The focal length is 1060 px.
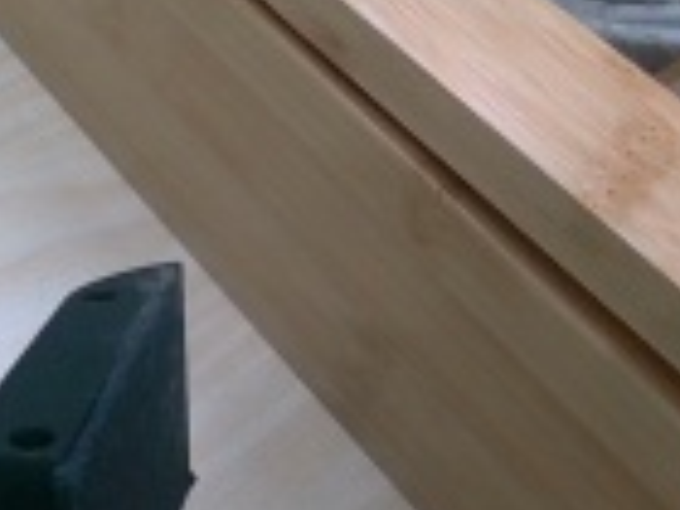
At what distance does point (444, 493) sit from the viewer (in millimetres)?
180

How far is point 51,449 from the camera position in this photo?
0.07 meters

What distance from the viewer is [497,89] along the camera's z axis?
0.13m

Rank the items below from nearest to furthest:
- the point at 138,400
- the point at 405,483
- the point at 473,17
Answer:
the point at 138,400 < the point at 473,17 < the point at 405,483

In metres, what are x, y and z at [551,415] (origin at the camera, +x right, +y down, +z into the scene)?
(0.029, 0.022, 0.143)

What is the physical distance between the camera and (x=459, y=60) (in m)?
0.13

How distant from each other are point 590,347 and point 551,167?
0.079 feet

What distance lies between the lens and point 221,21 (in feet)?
0.54

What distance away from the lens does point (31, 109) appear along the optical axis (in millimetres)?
240

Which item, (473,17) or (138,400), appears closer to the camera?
(138,400)

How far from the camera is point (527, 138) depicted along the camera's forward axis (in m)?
0.12

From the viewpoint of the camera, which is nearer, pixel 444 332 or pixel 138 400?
pixel 138 400

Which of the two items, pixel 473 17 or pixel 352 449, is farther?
pixel 352 449

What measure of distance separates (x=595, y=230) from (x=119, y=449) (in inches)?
2.48

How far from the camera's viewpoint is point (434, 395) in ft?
0.55

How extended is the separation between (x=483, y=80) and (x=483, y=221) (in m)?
0.02

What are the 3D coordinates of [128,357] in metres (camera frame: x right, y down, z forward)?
(-0.017, 0.008, 0.084)

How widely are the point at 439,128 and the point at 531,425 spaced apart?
0.148 ft

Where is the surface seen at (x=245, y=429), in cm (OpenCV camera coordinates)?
(-1.8, 3.3, 19.8)

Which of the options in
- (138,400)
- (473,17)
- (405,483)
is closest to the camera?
(138,400)

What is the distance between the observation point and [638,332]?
121mm

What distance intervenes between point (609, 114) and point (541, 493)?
0.06m
